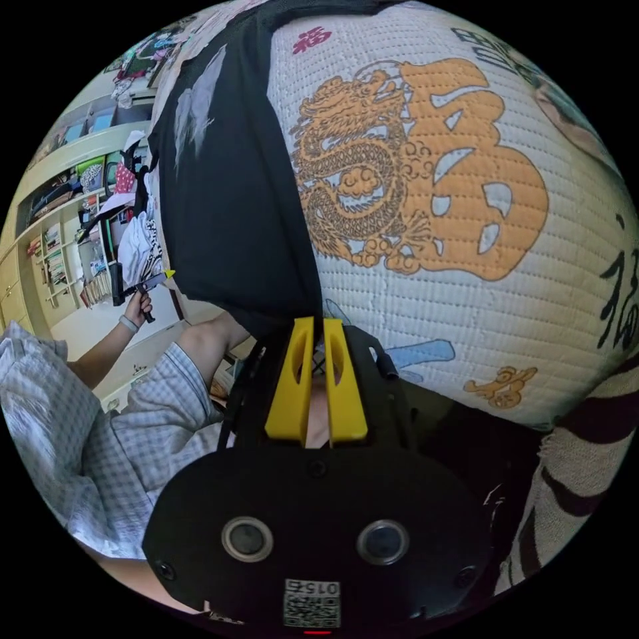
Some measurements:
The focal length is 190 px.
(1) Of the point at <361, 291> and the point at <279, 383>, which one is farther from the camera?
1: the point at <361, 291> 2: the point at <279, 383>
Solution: 1
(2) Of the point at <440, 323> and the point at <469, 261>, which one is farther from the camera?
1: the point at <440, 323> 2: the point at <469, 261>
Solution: 1
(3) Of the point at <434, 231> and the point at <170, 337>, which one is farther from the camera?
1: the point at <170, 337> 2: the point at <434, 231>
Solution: 1
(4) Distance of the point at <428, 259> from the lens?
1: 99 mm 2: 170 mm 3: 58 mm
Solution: 1
